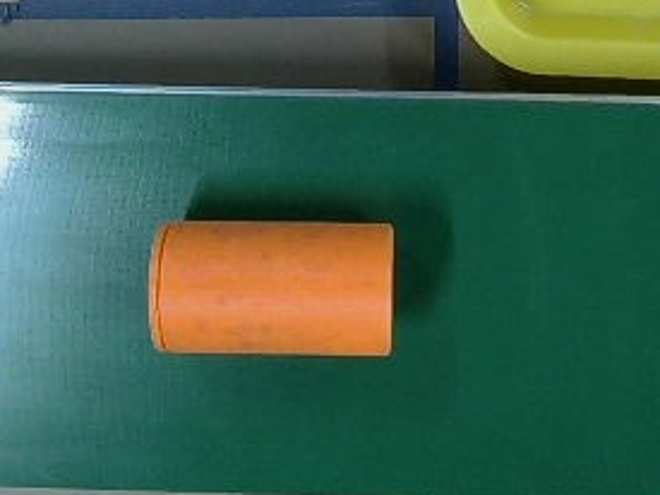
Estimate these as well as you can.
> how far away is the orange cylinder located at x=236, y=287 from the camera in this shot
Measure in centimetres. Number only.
36.9
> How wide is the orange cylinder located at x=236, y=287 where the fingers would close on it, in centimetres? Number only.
4.3
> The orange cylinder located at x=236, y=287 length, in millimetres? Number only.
80
